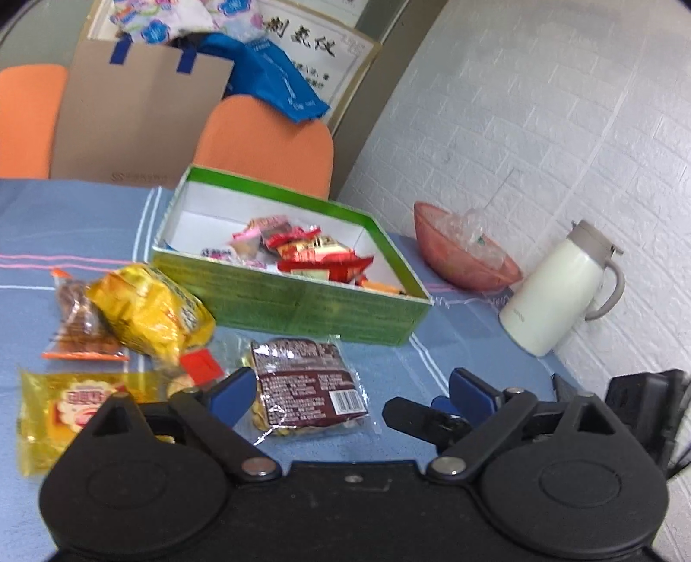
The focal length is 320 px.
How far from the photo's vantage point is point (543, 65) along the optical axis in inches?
21.39

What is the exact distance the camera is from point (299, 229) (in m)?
0.367

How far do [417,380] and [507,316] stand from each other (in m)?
0.306

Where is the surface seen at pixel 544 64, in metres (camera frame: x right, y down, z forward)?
(0.474, -0.575, 0.539)

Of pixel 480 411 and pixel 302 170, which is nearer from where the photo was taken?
pixel 480 411

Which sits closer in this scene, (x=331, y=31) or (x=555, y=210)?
(x=555, y=210)

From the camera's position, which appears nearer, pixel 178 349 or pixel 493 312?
pixel 178 349

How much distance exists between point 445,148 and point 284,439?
844mm

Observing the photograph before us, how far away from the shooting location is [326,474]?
0.057 m

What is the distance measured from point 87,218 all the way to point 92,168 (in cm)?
43.3

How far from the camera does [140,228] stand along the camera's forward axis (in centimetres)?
30.3

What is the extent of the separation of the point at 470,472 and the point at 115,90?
826mm

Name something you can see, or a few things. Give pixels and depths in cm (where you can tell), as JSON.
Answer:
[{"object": "clear nut packet", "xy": [77, 320]}, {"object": "yellow bag", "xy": [146, 307], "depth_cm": 17.5}, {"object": "pink bowl", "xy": [462, 255], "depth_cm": 49.6}, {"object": "white jug", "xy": [557, 289], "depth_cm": 46.1}, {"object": "yellow biscuit packet", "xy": [64, 410]}, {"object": "brown snack packet", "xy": [306, 381], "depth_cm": 22.6}]

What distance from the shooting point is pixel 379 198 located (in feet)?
3.351

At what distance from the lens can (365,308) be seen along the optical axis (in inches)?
11.75

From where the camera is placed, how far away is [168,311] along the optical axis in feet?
0.593

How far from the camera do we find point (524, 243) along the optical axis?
632 millimetres

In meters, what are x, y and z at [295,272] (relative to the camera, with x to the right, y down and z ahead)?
(-0.049, -0.019, 0.263)
